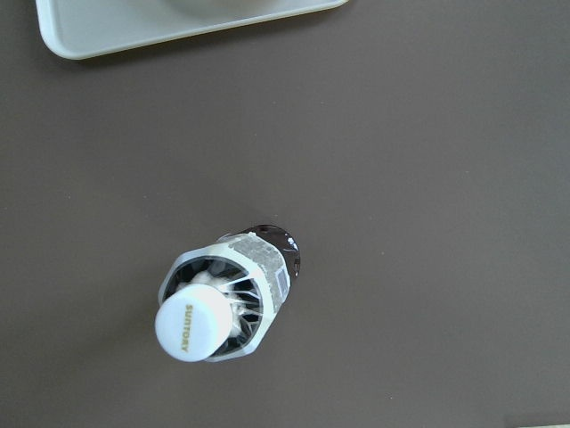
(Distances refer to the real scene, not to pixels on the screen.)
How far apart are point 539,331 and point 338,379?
17.9cm

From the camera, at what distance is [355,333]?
373mm

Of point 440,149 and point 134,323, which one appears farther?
point 134,323

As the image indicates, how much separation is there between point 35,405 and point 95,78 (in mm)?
329

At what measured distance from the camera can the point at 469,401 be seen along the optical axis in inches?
14.33

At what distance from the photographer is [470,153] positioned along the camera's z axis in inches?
14.03

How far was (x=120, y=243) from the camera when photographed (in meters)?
0.393

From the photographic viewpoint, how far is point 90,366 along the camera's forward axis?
40.2 centimetres

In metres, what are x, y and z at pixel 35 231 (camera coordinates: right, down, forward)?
(-0.246, 0.018, 0.403)

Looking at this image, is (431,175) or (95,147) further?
(95,147)

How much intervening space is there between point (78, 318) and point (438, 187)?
1.183ft

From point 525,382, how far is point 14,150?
522 millimetres

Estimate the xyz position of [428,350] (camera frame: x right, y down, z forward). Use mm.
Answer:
(127, 123, 367)

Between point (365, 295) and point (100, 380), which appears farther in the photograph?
point (100, 380)

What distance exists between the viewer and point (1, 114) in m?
0.402

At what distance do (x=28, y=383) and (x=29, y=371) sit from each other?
13 mm

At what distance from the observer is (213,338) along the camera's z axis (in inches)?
7.23

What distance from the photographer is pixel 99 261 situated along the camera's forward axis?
39.7 cm

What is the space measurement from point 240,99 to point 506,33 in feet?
0.773

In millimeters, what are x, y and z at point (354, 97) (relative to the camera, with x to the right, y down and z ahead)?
(61, -102, 365)

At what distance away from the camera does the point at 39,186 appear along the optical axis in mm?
401
